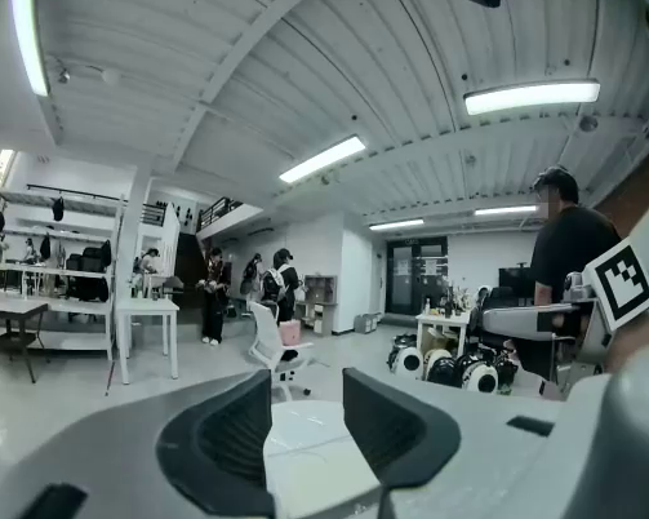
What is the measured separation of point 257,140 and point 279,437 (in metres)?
2.960

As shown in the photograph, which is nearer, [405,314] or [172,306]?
[172,306]

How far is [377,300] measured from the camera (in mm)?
5805

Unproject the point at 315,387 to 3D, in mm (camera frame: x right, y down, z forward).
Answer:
(-81, 1358, 1811)

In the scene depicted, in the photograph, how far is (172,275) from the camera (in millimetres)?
4099

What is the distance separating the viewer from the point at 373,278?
5.627 metres

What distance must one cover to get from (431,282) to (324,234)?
3517 millimetres

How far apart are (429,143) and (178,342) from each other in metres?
4.701

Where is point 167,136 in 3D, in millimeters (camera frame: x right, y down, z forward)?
(-2084, -1731, 1957)

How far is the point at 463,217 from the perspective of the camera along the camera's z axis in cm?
434.0

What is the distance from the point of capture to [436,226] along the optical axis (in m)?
5.225

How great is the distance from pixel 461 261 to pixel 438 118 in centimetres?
451.9

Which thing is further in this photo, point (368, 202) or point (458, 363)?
point (368, 202)

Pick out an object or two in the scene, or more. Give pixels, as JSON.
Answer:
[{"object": "desk", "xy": [13, 310]}]

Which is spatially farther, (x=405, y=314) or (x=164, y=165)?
(x=405, y=314)

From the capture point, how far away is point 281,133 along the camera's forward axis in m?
2.251

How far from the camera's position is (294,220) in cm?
544.4

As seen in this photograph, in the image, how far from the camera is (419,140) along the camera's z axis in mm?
2258
